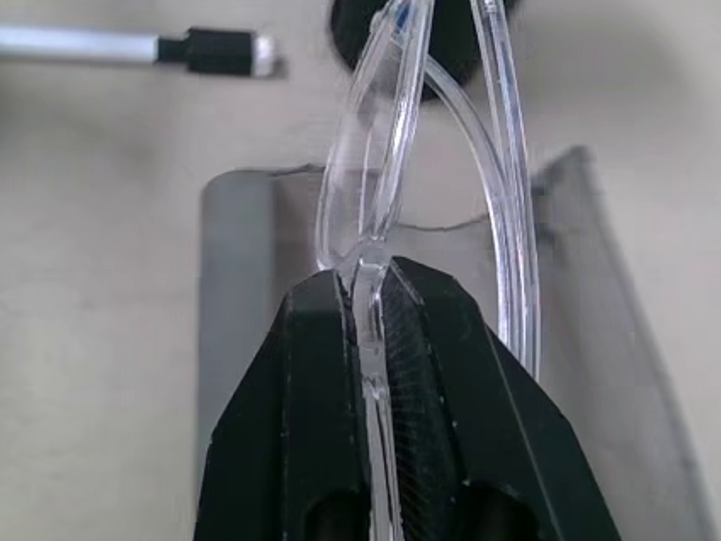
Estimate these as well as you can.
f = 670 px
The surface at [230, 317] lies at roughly 186 mm from the camera.
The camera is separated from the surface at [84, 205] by 196 mm.
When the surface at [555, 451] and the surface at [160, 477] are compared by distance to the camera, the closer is the surface at [555, 451].
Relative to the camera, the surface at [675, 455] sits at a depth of 184 mm.
